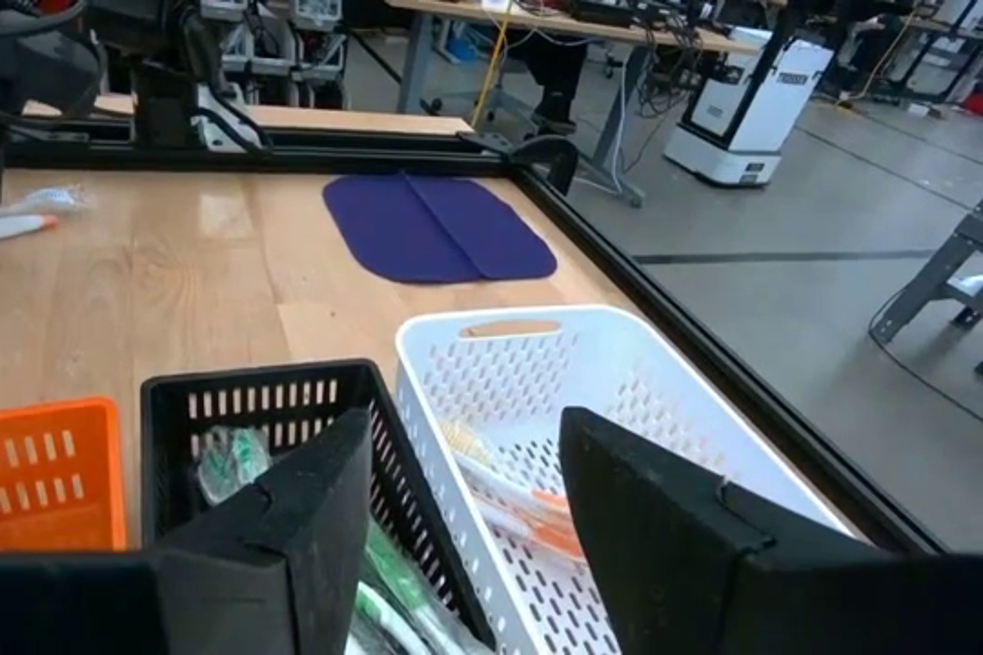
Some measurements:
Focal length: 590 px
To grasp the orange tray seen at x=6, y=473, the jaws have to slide left.
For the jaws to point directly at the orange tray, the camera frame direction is down.
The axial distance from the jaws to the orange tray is eleven centimetres.
